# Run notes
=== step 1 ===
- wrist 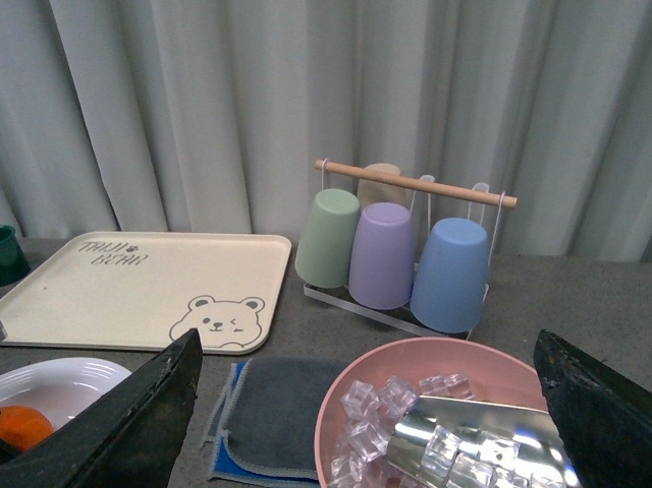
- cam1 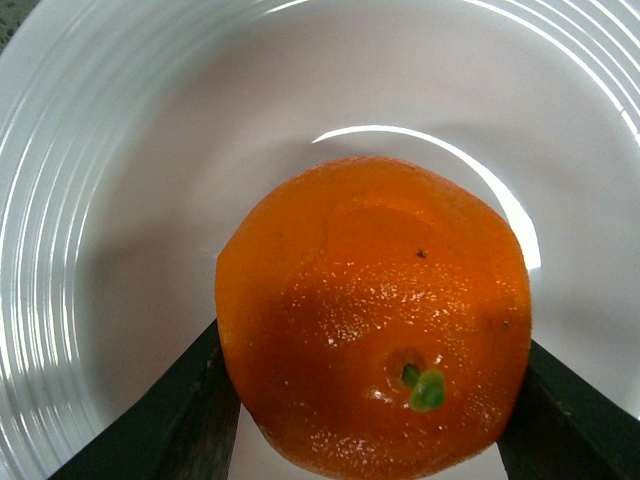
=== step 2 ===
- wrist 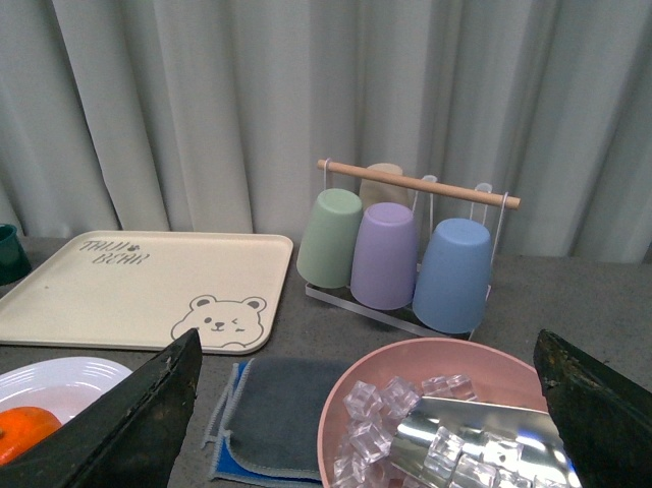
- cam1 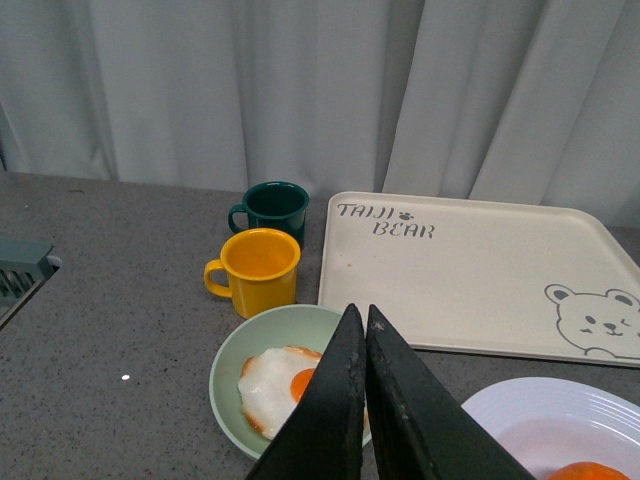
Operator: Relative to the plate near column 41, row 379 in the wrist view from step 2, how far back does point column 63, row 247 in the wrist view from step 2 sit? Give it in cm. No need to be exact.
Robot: 25 centimeters
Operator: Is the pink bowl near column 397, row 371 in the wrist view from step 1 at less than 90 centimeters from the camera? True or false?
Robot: true
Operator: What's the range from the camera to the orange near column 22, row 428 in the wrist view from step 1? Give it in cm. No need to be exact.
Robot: 33 centimeters
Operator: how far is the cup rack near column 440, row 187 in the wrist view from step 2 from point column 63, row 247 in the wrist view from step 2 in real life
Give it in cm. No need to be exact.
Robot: 61 centimeters
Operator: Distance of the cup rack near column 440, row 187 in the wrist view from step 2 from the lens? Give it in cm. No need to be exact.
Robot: 47 centimeters
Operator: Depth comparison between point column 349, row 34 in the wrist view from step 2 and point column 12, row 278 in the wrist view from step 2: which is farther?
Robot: point column 12, row 278 in the wrist view from step 2
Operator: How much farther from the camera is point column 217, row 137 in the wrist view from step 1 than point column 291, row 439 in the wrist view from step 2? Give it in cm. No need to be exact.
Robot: 22 centimeters
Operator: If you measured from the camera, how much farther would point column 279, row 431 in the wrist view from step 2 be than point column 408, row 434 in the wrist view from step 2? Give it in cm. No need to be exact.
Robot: 9 centimeters
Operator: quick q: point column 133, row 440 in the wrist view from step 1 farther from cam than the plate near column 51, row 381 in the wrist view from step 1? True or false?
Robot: false
